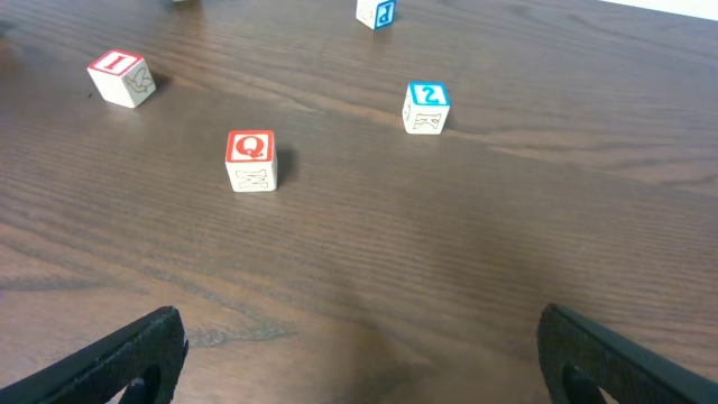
Estimate how far the cube located at (x=118, y=71) sits to the left or right of the gripper tips. Answer in centimetres. A rough figure will do.
left by 18

How far away along the pointing direction is the cube located at (x=118, y=71) from the gripper fingertips in centimetres? A rough figure will do. Leave out the unit.
22

In the wrist cam, what up/down offset separates the end effector's pointing axis from the cube located at (x=118, y=71) in centimetres? A rough figure will do.
up by 5

